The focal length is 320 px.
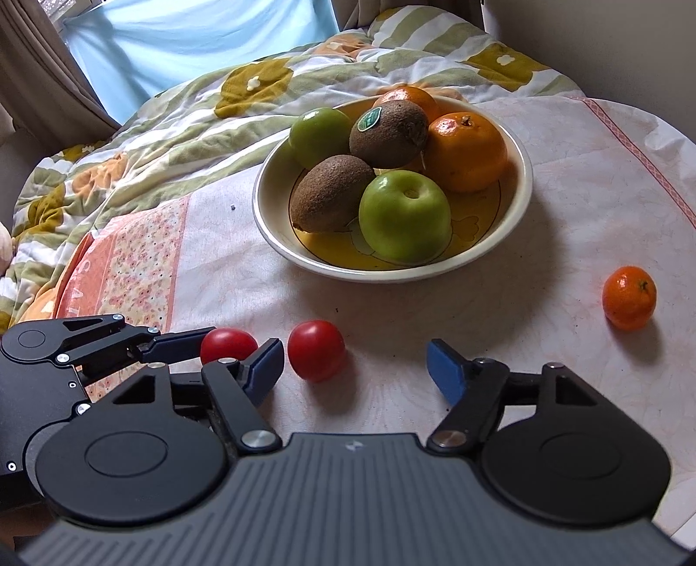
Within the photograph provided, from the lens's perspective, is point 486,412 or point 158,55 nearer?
point 486,412

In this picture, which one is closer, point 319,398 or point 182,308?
point 319,398

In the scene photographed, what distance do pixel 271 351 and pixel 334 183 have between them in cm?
11.3

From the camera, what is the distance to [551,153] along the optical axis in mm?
237

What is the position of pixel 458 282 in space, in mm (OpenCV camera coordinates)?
(65, 9, 191)

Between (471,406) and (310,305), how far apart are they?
0.146 metres

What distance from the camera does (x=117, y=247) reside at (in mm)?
292

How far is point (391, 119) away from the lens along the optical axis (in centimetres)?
18.4

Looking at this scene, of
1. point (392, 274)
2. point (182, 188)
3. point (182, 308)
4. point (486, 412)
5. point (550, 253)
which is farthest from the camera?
point (182, 188)

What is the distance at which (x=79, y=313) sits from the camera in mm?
253

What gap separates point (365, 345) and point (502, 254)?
0.345 ft

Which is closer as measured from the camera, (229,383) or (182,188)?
(229,383)

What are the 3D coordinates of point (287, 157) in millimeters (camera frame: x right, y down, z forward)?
(-54, -92, 257)

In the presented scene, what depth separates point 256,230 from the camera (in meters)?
0.253

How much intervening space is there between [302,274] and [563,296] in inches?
6.77

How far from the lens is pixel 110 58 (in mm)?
926

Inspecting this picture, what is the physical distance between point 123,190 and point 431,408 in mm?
886

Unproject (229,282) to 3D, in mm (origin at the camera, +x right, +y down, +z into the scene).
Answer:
(-92, 11, 230)

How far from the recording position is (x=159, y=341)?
15.6 centimetres

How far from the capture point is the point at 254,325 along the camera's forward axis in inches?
8.01

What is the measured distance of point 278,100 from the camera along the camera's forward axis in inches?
28.29

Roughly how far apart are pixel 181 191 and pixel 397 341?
67.5 cm

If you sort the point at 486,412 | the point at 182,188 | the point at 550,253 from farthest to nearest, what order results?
1. the point at 182,188
2. the point at 550,253
3. the point at 486,412
